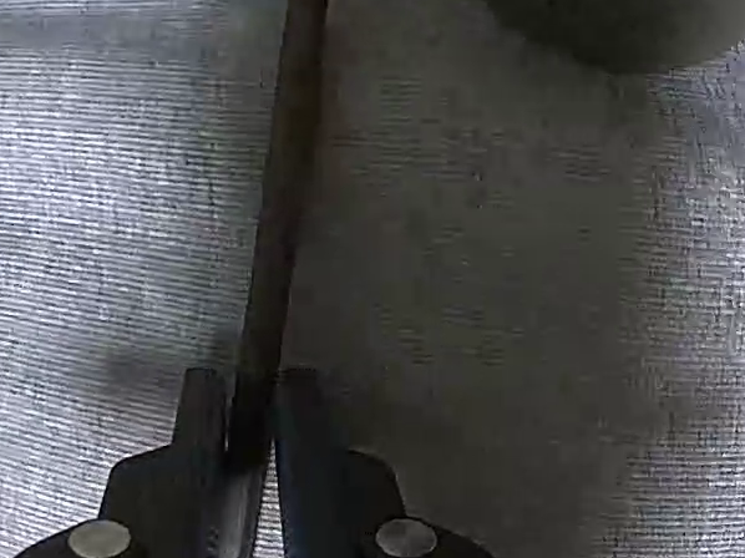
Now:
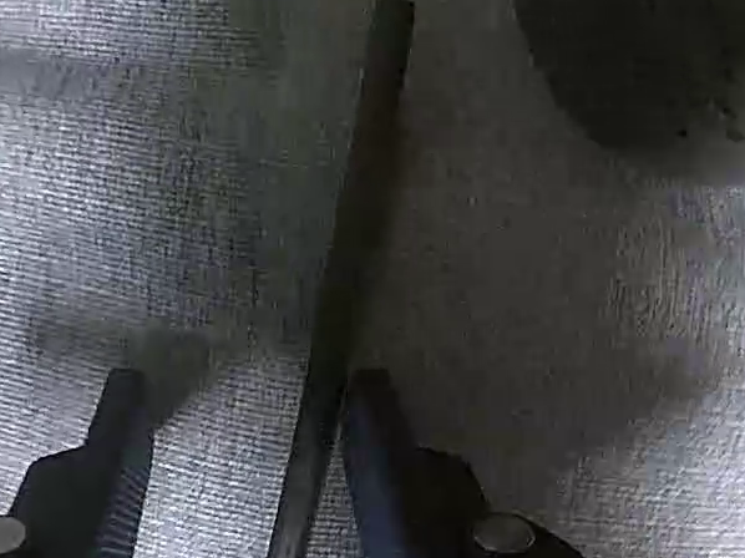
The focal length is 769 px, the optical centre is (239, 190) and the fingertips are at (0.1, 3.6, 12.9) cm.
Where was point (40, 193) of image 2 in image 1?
[15, 132]
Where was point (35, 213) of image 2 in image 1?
[11, 152]
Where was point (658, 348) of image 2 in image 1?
[617, 232]
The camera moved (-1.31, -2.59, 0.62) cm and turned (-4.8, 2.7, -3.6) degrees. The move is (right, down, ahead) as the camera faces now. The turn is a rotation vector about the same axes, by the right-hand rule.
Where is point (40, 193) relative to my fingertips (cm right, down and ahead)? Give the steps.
Match in image 1: (15, 132)
Lens distortion: small
Corrected for the turn = (15, 132) rotated by (4.8, -2.7, 3.6) degrees = (-21, 50)
Parallax in y = 50 − 193 = -143 px
Pixels from centre = 50 − 190 = -140 px
Depth = (focal length × move down − pixels from centre × move ahead) ÷ parallax = (769 × (-2.59) − (-140) × 0.62) ÷ (-143) = (-1991.71 − (-86.8)) ÷ (-143) = -1904.91 ÷ (-143) = 13.3 cm
Right of the camera = (x − centre x) × depth ÷ focal length = (40 − 239) × 13.3 ÷ 769 = -3.4 cm
Down from the camera = (y − centre y) × depth ÷ focal length = (193 − 190) × 13.3 ÷ 769 = 0.1 cm
Offset = (right, down, depth) − fingertips = (-3.4, 0.1, 13.3) − (0.1, 3.6, 12.9) = (-3.5, -3.5, 0.4) cm
Between the fingers? no
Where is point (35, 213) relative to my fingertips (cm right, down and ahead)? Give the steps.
Match in image 1: (11, 152)
Lens distortion: small
Corrected for the turn = (11, 152) rotated by (4.8, -2.7, 3.6) degrees = (-26, 70)
Parallax in y = 70 − 213 = -143 px
Pixels from centre = 70 − 190 = -120 px
Depth = (focal length × move down − pixels from centre × move ahead) ÷ parallax = (769 × (-2.59) − (-120) × 0.62) ÷ (-143) = (-1991.71 − (-74.4)) ÷ (-143) = -1917.31 ÷ (-143) = 13.4 cm
Right of the camera = (x − centre x) × depth ÷ focal length = (35 − 239) × 13.4 ÷ 769 = -3.6 cm
Down from the camera = (y − centre y) × depth ÷ focal length = (213 − 190) × 13.4 ÷ 769 = 0.4 cm
Offset = (right, down, depth) − fingertips = (-3.6, 0.4, 13.4) − (0.1, 3.6, 12.9) = (-3.7, -3.2, 0.5) cm
Between the fingers? no
